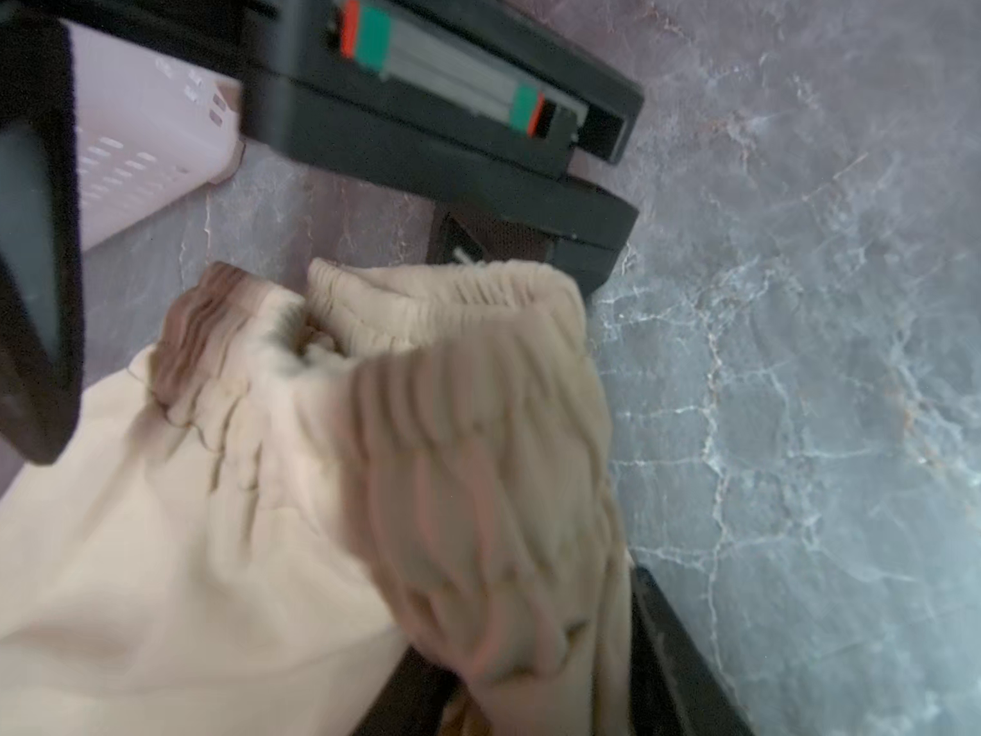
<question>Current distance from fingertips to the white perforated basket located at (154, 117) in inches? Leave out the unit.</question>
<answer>10.4</answer>
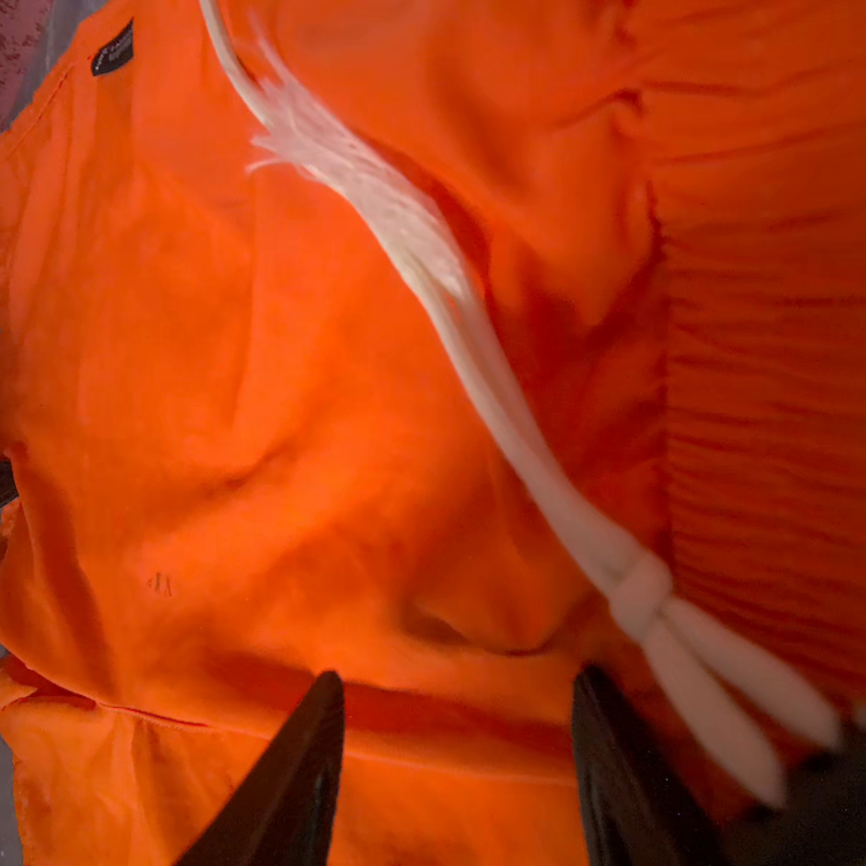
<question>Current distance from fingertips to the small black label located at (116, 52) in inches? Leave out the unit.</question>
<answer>9.8</answer>
